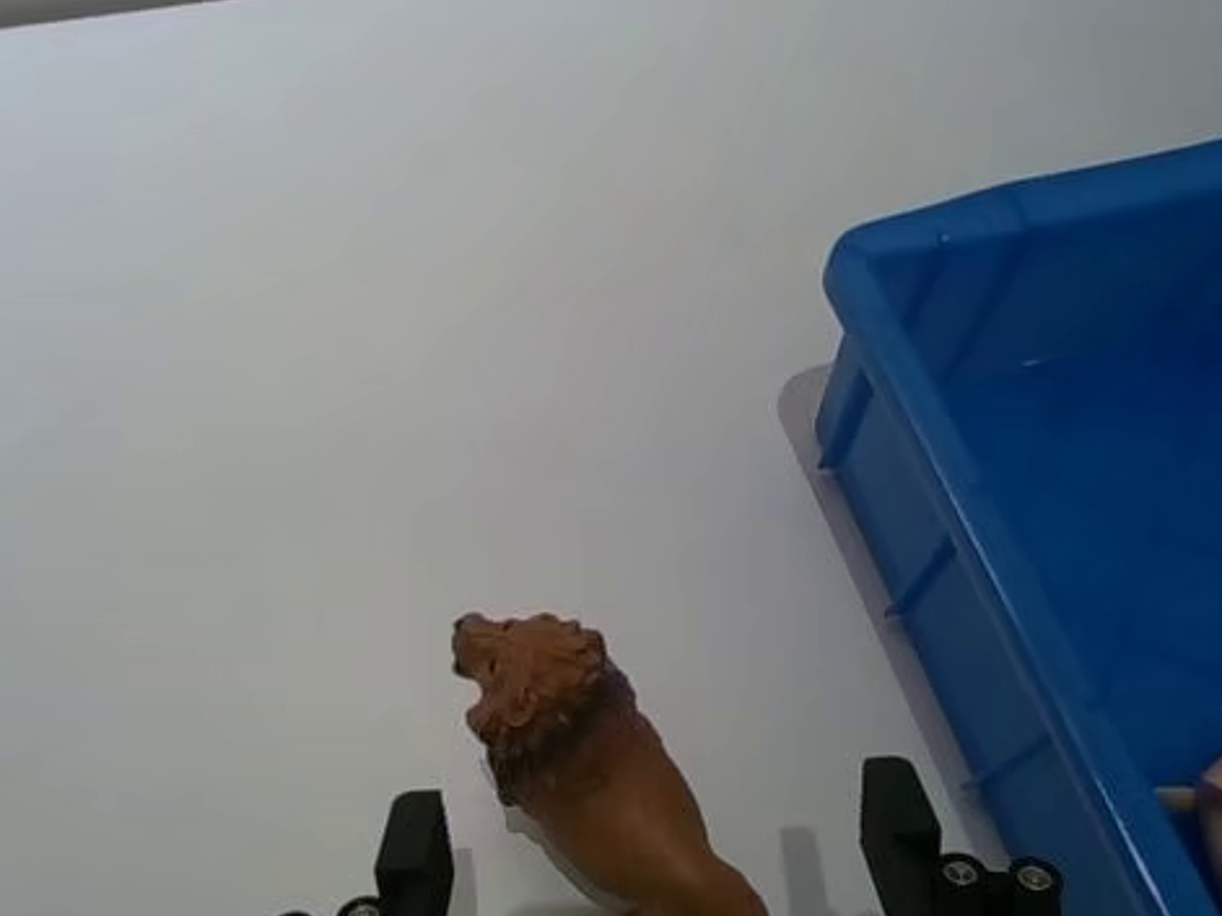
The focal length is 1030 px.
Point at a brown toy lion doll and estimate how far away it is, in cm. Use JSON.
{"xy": [605, 803], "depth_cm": 19.0}
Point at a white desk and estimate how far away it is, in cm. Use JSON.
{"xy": [125, 377], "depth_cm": 29.6}
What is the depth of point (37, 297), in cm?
31.0
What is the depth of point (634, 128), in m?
0.359
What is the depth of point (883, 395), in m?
0.226
